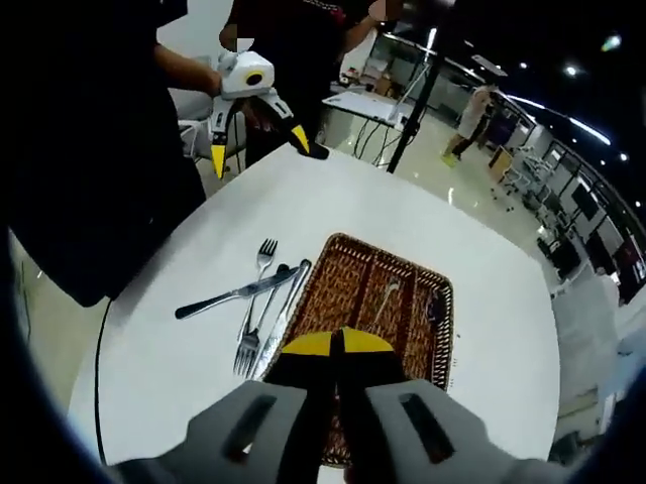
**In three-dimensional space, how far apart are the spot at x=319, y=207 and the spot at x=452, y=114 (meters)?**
6.783 meters

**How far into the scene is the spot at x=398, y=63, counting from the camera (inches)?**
193.2 inches

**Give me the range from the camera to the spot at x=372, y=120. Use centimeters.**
63.9 centimeters

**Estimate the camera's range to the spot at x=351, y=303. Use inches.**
13.6 inches

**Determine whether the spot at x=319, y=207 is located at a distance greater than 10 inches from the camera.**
yes

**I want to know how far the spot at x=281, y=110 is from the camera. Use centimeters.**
29.0 centimeters

